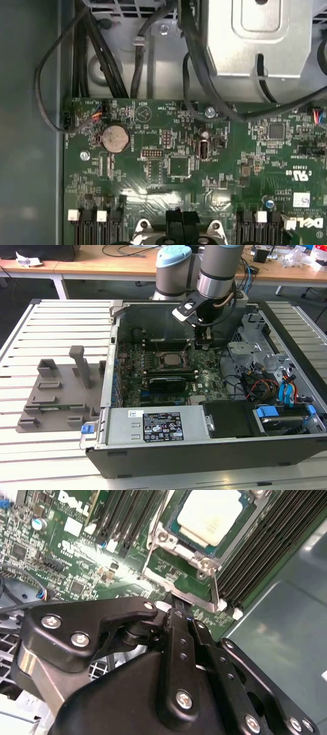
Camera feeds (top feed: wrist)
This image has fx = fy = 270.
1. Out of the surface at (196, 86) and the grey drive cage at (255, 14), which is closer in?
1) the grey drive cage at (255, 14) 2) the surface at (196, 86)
1
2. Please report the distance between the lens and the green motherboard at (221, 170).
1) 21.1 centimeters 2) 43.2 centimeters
1
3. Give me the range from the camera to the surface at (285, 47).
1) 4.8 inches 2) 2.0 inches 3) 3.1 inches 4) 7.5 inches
1
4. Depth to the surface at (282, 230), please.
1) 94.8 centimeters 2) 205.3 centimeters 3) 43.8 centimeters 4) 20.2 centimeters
4
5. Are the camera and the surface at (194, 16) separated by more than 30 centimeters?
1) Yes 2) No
2
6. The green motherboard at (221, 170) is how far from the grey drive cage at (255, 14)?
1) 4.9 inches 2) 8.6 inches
1
